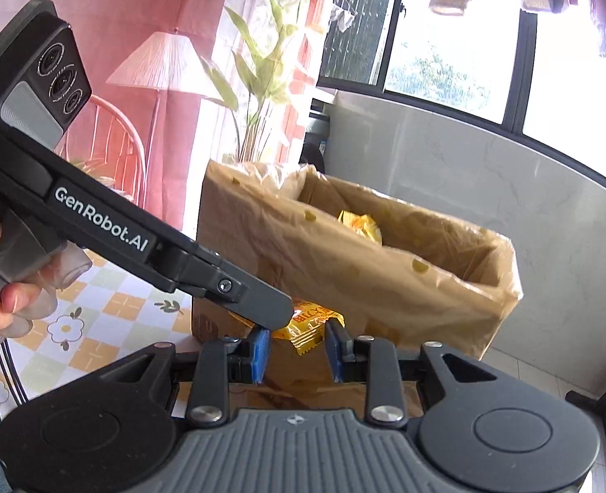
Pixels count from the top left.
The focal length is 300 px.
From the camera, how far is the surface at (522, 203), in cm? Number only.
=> 114.3
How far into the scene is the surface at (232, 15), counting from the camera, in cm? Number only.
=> 53.1
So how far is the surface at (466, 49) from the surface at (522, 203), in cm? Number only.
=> 83.2
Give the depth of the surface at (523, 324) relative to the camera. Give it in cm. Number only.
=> 124.1
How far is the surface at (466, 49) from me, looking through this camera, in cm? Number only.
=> 118.9
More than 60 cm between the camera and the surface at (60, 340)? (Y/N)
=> N
